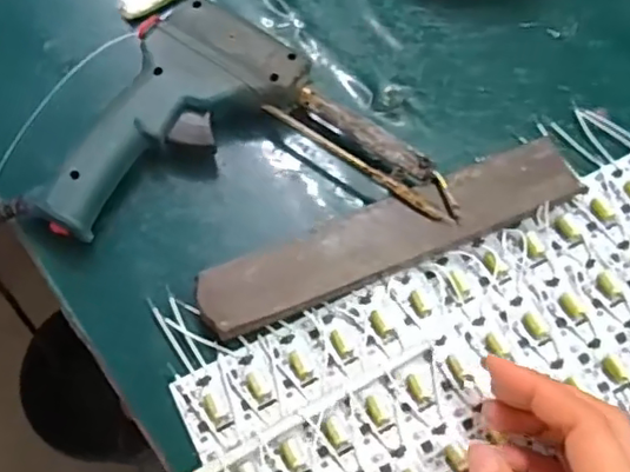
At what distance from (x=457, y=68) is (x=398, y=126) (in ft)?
0.177

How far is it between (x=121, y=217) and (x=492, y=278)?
0.194m

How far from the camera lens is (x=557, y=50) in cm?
40.8

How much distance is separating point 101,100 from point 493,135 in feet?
0.739

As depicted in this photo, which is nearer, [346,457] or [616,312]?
[346,457]

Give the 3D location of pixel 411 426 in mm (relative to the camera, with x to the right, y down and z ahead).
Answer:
(45, 89, 329)

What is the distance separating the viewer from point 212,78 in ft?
1.165

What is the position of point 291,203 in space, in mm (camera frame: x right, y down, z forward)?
(-13, -18, 369)

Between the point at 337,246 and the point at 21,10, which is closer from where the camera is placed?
the point at 337,246

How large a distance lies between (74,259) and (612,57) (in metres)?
0.327

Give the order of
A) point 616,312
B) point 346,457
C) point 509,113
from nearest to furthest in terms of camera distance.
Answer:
point 346,457 → point 616,312 → point 509,113

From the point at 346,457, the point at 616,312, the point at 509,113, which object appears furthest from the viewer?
the point at 509,113

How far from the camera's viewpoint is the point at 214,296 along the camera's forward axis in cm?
32.8

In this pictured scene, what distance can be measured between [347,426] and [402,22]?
23.5 cm

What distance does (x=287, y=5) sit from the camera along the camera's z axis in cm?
40.5

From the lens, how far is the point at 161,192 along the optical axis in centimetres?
35.9

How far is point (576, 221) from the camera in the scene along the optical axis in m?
0.367

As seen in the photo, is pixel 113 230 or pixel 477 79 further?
pixel 477 79

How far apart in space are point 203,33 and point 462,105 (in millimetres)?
151

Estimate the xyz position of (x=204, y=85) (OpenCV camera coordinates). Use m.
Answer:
(-0.059, -0.080, 0.354)

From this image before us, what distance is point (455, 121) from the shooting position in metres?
0.387

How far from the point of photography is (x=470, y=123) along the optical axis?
38.8 centimetres

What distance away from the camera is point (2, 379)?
1041mm
